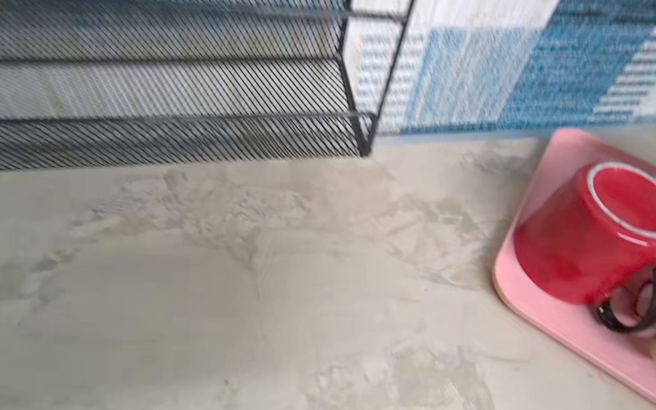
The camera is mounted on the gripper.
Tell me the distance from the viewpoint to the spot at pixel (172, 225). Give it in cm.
Around 32.1 cm
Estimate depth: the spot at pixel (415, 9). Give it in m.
Around 0.355 m
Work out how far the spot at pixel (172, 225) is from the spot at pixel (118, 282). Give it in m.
Around 0.063 m
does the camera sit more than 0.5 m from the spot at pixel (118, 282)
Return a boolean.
False
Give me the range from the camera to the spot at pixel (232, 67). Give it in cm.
Around 33.4 cm
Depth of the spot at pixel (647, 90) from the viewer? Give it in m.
Around 0.489 m
